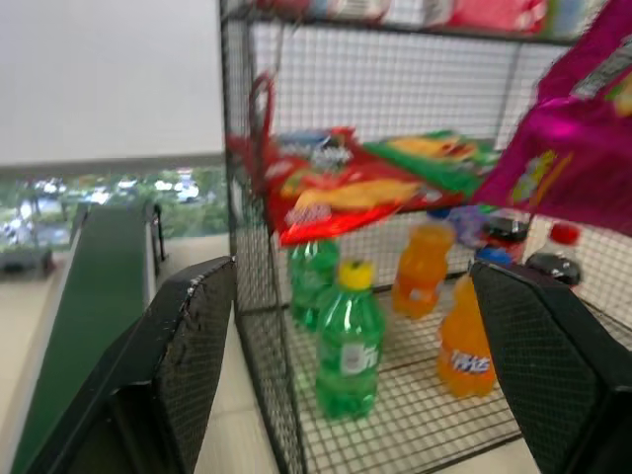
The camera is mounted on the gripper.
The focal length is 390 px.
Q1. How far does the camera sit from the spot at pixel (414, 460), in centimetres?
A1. 33.1

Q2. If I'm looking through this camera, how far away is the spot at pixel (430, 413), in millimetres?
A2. 376

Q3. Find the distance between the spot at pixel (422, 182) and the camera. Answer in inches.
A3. 12.3

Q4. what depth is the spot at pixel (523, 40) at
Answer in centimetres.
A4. 36.8

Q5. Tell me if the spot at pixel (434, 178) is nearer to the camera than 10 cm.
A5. Nope.

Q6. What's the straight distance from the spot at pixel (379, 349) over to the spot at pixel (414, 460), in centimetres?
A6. 10.1

